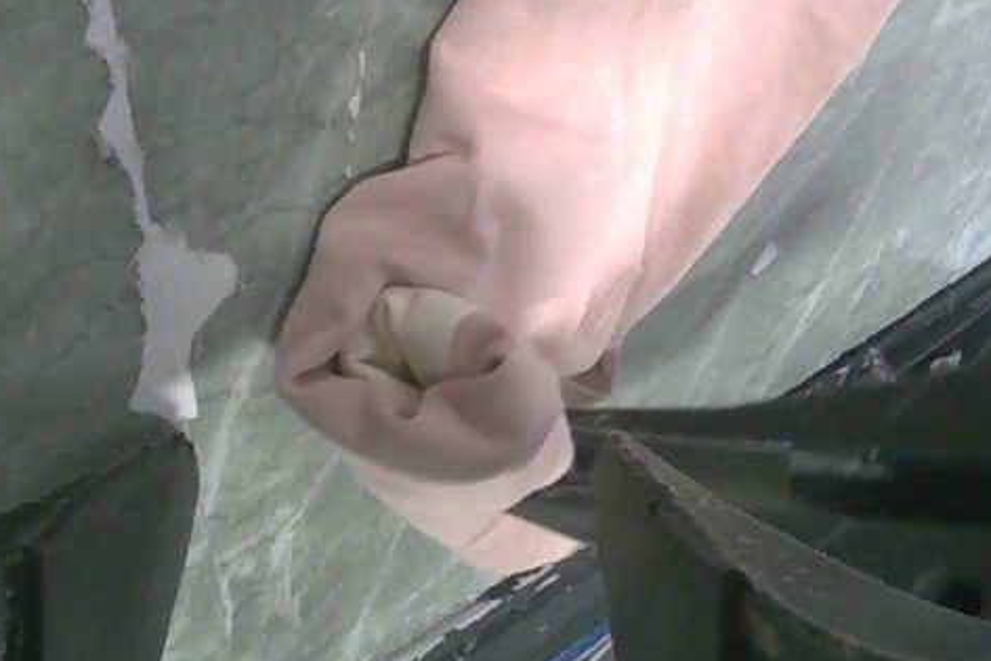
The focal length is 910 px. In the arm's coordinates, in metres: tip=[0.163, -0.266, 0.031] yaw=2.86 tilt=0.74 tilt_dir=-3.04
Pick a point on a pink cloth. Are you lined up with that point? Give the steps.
Pink cloth: pixel (664, 22)
Going straight down, the gripper lands at: (386, 443)
Offset right in the picture: about 0.070 m
Offset up in the picture: about 0.053 m
Picture right, in the arm's axes = (cos(yaw), sin(yaw)) = (cos(2.86), sin(2.86)) = (-0.961, 0.278)
Picture up, in the arm's axes = (-sin(yaw), cos(yaw)) = (-0.278, -0.961)
Move = offset right * picture right + offset up * picture up = 0.070 * (-0.961, 0.278) + 0.053 * (-0.278, -0.961) = (-0.082, -0.031) m
Goal = tip + move = (0.163, -0.266) + (-0.082, -0.031) = (0.081, -0.297) m
Distance to move = sqrt((-0.082)^2 + (-0.031)^2) = 0.088 m
Lined up (within 0.02 m)? 0.088 >= 0.02, so no
